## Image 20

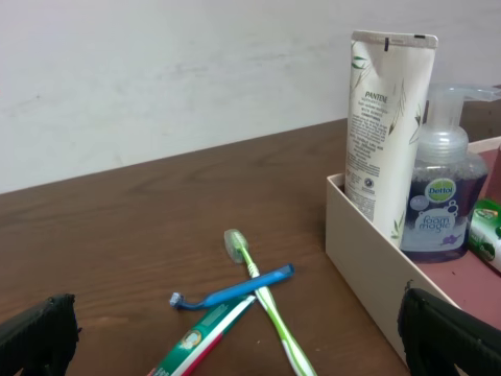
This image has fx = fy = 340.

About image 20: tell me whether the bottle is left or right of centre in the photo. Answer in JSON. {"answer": "right"}
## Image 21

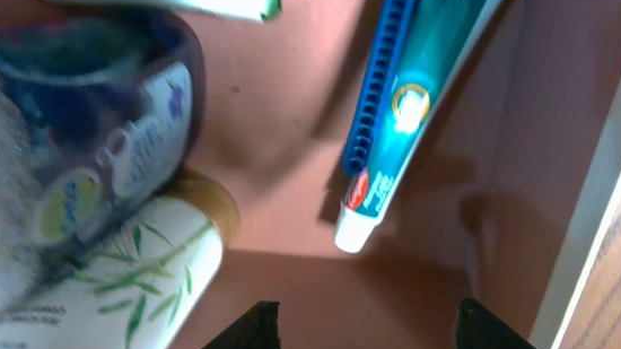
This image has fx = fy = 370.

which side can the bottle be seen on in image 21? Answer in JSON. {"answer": "left"}
